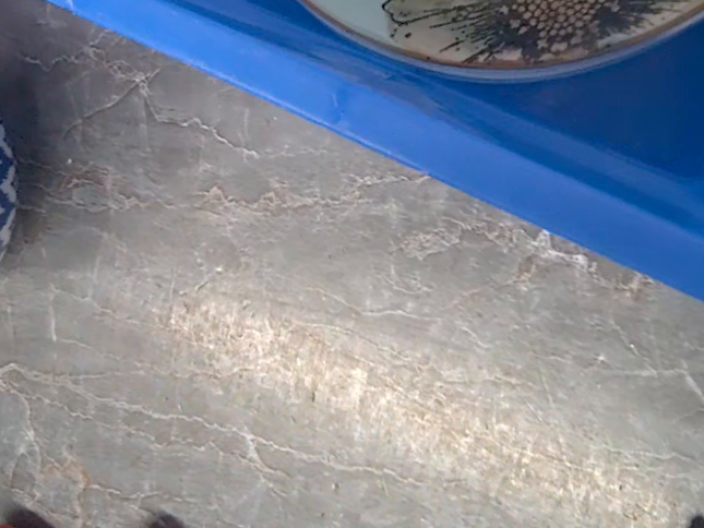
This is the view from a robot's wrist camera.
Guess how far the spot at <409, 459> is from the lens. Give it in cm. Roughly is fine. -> Maybe 28cm.
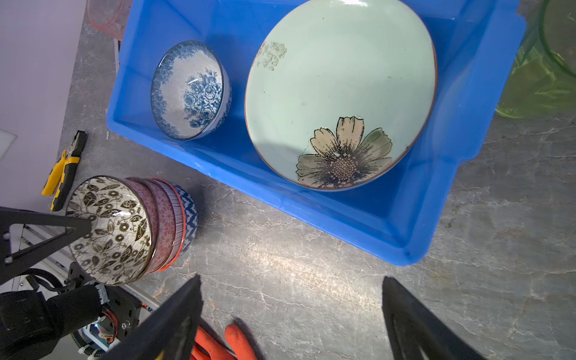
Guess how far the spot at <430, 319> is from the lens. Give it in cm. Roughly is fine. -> Maybe 7cm.
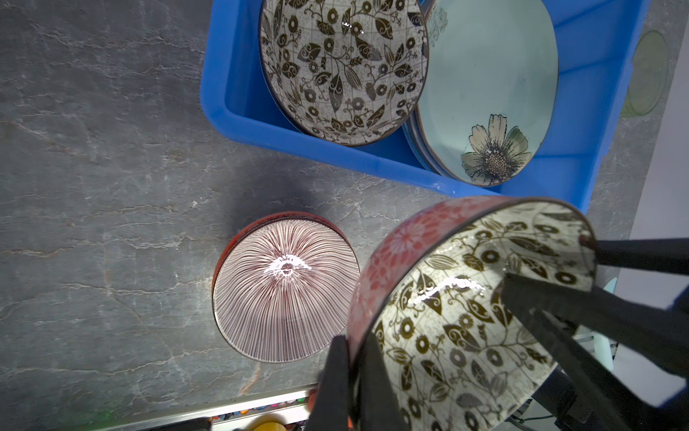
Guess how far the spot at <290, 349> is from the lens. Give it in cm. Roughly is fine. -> Maybe 21cm.
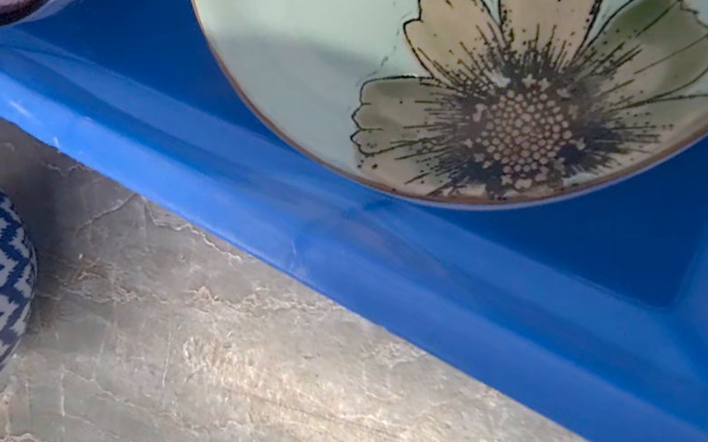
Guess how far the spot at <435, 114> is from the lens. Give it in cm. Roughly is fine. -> Maybe 19cm.
